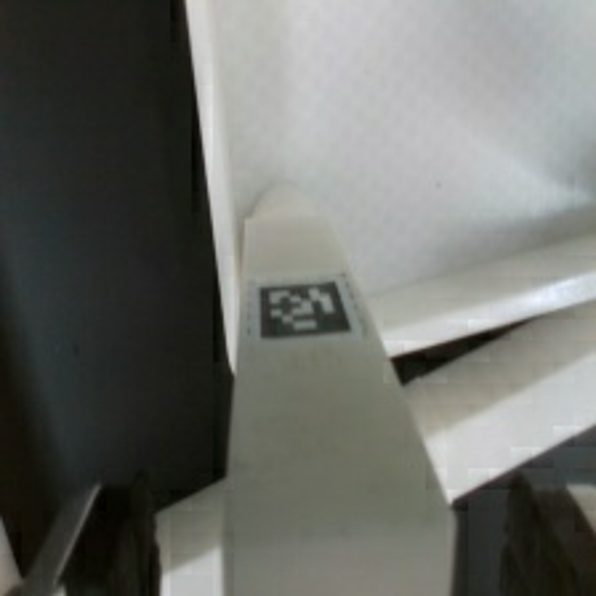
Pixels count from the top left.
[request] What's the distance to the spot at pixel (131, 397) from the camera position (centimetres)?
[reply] 19.2 cm.
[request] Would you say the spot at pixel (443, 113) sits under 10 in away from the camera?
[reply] Yes.
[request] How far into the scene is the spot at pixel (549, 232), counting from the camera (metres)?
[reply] 0.195 m.
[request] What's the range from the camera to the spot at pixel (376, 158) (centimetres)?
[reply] 18.2 cm.
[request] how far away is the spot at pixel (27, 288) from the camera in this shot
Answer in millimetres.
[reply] 179 mm.
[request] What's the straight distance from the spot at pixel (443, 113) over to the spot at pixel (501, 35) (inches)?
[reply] 1.1 in.
